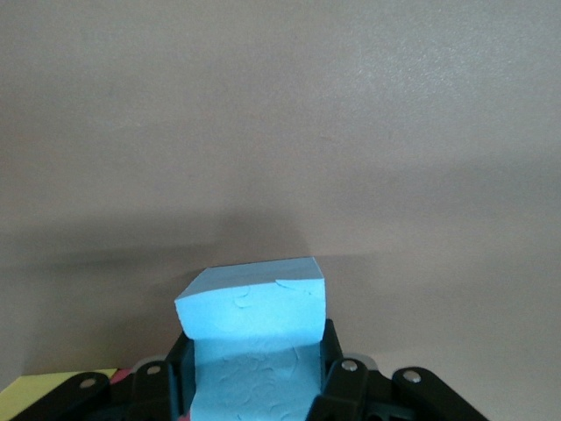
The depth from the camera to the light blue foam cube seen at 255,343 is 5.3in.
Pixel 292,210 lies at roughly 7.3in from the camera.
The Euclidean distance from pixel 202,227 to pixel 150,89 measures 3.0in.
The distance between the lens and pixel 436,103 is 6.9in.
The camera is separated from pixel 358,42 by 6.8in.
